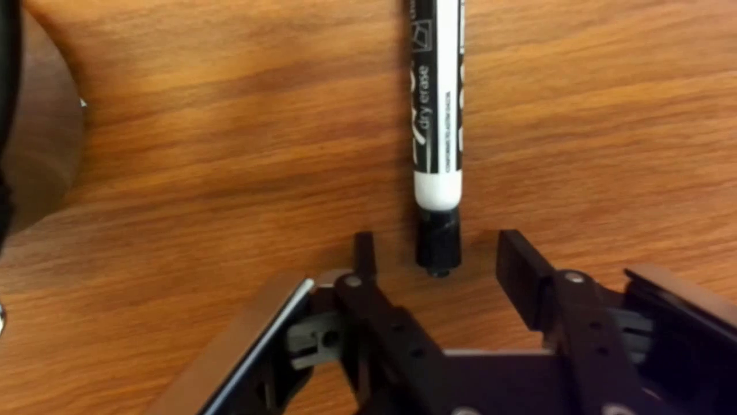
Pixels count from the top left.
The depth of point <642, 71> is 16 centimeters.
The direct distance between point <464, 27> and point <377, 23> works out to 3 centimeters.
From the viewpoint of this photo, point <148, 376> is 18 centimeters away.
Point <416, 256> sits 17 centimeters from the camera.
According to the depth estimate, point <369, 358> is 10 centimeters from the camera.
